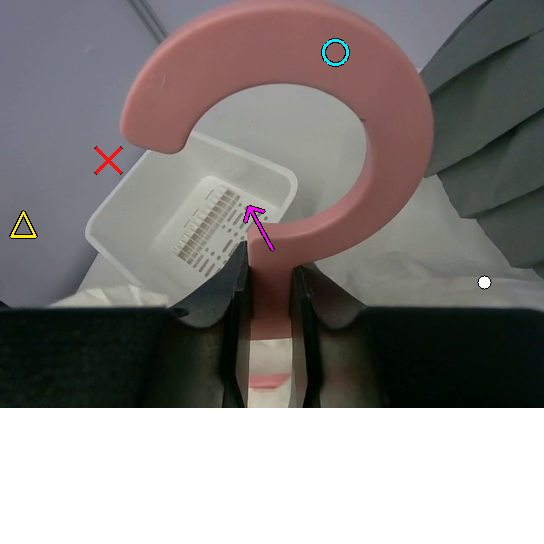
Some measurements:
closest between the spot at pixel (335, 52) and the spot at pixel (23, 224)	The spot at pixel (335, 52).
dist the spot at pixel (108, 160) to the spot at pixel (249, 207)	0.40 metres.
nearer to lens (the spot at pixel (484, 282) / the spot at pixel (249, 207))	The spot at pixel (484, 282).
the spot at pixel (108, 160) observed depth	0.82 metres.
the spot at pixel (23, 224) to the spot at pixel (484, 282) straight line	0.86 metres.
